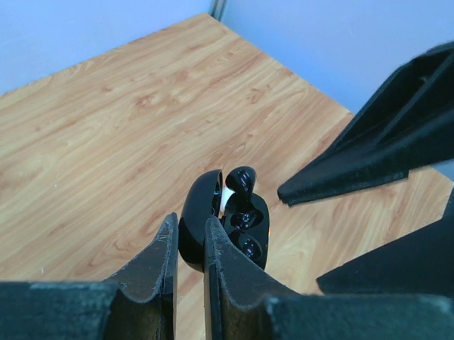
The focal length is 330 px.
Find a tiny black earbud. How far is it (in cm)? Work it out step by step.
Position in the image: (242, 177)
Endpoints: (236, 193), (245, 166)
Span in the image = sqrt((245 - 236)^2 + (193 - 166)^2) = 28 px
Physical span ≈ 1.4 cm
Depth = focal length * physical span / span in the image = 330 * 1.4 / 28 = 16.5 cm
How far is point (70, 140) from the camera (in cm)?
52.3
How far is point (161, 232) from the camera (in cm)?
12.0
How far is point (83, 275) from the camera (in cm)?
41.2
